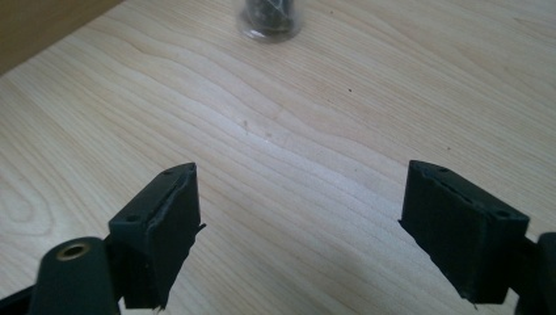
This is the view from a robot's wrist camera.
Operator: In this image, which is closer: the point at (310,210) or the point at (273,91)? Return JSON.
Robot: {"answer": "point at (310,210)"}
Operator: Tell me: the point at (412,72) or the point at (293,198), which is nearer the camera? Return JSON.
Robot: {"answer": "point at (293,198)"}
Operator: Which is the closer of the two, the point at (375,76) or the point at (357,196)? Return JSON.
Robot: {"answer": "point at (357,196)"}
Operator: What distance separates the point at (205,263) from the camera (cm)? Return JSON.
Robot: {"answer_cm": 12.9}
